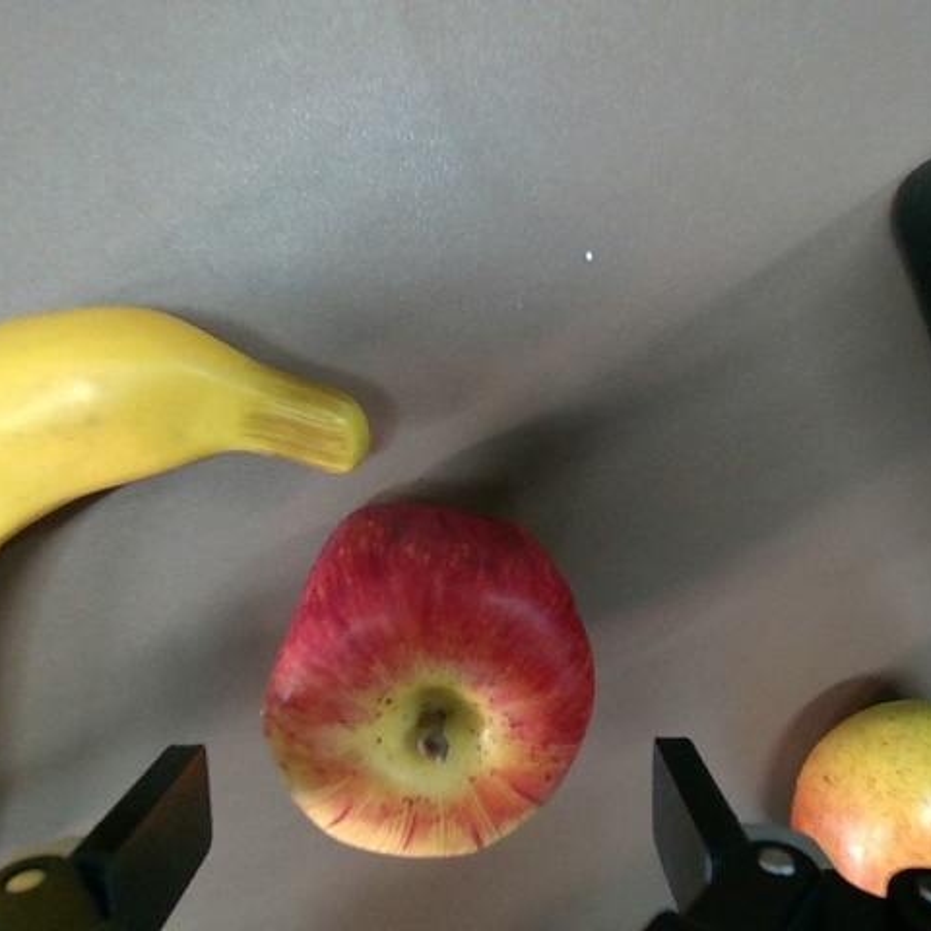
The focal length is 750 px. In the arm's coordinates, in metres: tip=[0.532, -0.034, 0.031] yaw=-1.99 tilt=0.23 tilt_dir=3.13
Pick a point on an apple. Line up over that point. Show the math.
Apple: at (431, 687)
Spot straight below the gripper: (435, 758)
Offset right in the image ≈ 0.000 m
Offset up in the image ≈ 0.030 m
Image right, in the arm's axes = (cos(yaw), sin(yaw)) = (cos(-1.99), sin(-1.99)) = (-0.407, -0.913)
Image up, in the arm's axes = (-sin(yaw), cos(yaw)) = (0.913, -0.407)
Move = offset right × image right + offset up × image up = 0.000 × (-0.407, -0.913) + 0.030 × (0.913, -0.407) = (0.027, -0.012) m
New position = tip + move = (0.532, -0.034) + (0.027, -0.012) = (0.559, -0.046) m
Distance to move = √(0.027² + (-0.012)²) = 0.030 m
Lined up to begin with (within 0.02 m)? 0.030 ≥ 0.02, so no
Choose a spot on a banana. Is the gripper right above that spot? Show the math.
Banana: at (39, 412)
Spot straight below the gripper: (435, 758)
Offset right in the image ≈ -0.072 m
Offset up in the image ≈ 0.080 m
Image right, in the arm's axes = (cos(yaw), sin(yaw)) = (cos(-1.99), sin(-1.99)) = (-0.407, -0.913)
Image up, in the arm's axes = (-sin(yaw), cos(yaw)) = (0.913, -0.407)
Move = offset right × image right + offset up × image up = -0.072 × (-0.407, -0.913) + 0.080 × (0.913, -0.407) = (0.102, 0.033) m
New position = tip + move = (0.532, -0.034) + (0.102, 0.033) = (0.634, -0.001) m
Distance to move = √(0.102² + 0.033²) = 0.107 m
Lined up (within 0.02 m)? 0.107 ≥ 0.02, so no
